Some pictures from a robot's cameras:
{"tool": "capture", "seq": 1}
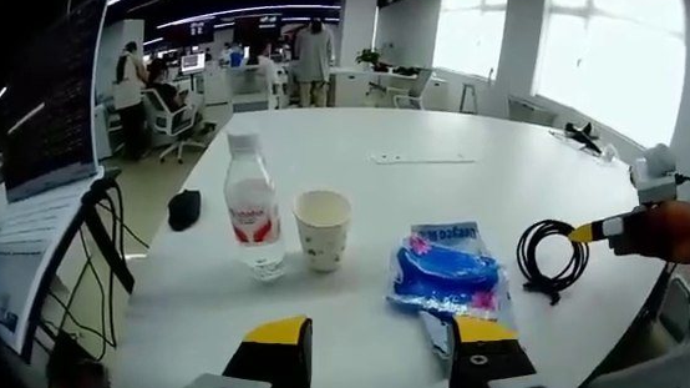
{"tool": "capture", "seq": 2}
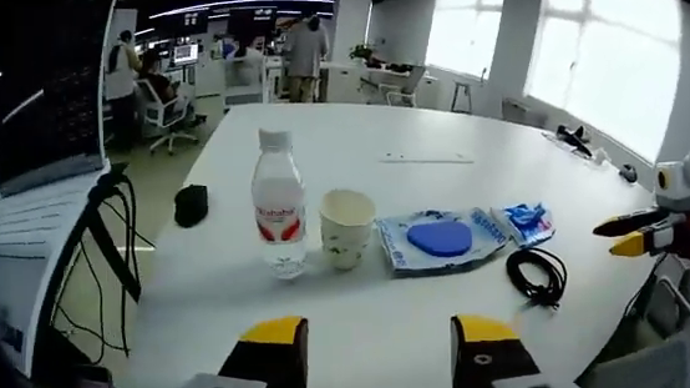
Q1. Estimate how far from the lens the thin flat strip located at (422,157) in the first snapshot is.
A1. I'd say 0.669 m.

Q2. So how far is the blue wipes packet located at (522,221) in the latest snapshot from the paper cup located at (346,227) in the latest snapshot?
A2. roughly 0.352 m

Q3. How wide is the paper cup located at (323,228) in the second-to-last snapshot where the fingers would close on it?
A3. It's about 0.052 m across.

